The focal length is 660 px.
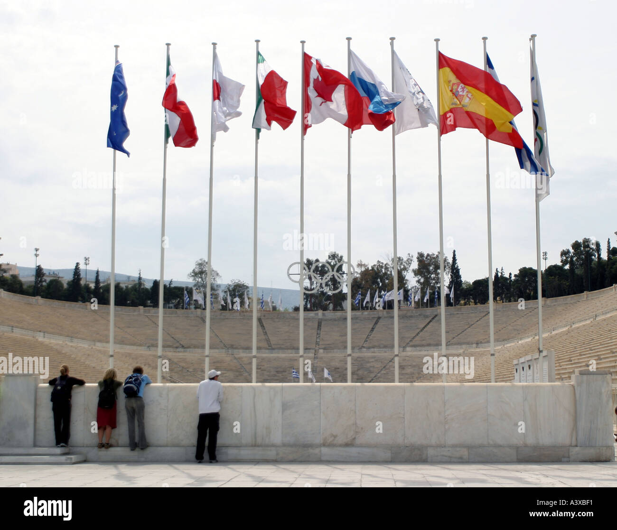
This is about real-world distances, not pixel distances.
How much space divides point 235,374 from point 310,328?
33.8 ft

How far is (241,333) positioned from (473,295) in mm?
31190

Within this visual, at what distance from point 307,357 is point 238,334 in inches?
270

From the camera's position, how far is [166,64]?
1369 centimetres

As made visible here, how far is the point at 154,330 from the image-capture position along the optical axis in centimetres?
4688

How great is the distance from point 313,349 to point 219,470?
34.9 metres

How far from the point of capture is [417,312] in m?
49.1

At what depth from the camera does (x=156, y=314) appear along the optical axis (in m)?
50.2

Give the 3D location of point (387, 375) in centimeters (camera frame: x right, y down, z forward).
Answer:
(470, 654, 3881)

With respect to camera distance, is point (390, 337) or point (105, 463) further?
point (390, 337)

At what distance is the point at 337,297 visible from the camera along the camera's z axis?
70312 millimetres

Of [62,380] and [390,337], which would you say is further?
[390,337]

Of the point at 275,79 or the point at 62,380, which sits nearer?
the point at 62,380

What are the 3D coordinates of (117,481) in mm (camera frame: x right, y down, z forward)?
(-2459, 2792, 8445)

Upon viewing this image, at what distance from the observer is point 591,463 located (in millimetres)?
10562

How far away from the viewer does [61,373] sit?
1159 cm

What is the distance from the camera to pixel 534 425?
36.1 ft

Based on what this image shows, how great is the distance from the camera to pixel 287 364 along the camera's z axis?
40938 mm

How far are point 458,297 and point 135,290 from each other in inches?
1302

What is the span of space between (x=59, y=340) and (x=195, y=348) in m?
8.73

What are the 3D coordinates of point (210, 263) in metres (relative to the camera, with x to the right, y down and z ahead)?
(-2.00, -0.04, 13.34)
